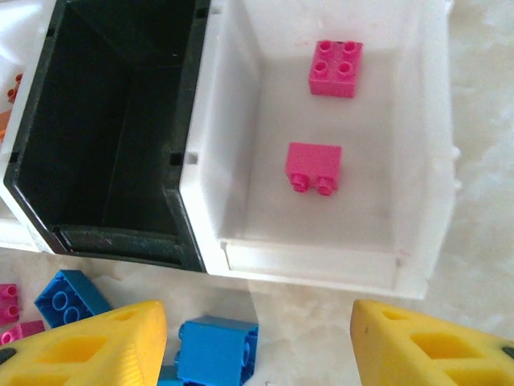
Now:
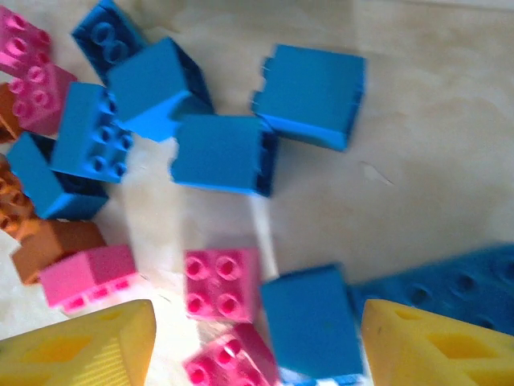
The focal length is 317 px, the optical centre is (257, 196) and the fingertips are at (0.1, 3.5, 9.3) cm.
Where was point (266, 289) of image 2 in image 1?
out of view
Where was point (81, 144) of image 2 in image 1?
out of view
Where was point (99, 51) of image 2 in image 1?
[59, 315]
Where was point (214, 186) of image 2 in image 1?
out of view
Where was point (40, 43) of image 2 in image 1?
[8, 296]
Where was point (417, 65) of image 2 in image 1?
[290, 303]
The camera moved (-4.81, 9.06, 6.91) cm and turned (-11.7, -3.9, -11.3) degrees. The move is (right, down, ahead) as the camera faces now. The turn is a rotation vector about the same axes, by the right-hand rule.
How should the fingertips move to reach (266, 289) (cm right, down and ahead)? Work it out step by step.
Match in image 1: out of view, so can't triangulate
Estimated depth ≈ 12.3 cm
Right of the camera = (x - centre x) × depth / focal length = (266 - 257) × 12.3 / 317 = 0.3 cm
Down from the camera = (y - centre y) × depth / focal length = (289 - 196) × 12.3 / 317 = 3.6 cm
From the fingertips = (right, down, depth) - fingertips = (0.3, 3.6, 12.3) - (0.1, 3.5, 9.3) = (0.2, 0.1, 3.0) cm
Between the fingers? no
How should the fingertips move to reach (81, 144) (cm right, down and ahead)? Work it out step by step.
Match in image 1: out of view, so can't triangulate
Estimated depth ≈ 15.8 cm
Right of the camera = (x - centre x) × depth / focal length = (81 - 257) × 15.8 / 317 = -8.8 cm
Down from the camera = (y - centre y) × depth / focal length = (144 - 196) × 15.8 / 317 = -2.6 cm
From the fingertips = (right, down, depth) - fingertips = (-8.8, -2.6, 15.8) - (0.1, 3.5, 9.3) = (-8.9, -6.1, 6.5) cm
Between the fingers? no
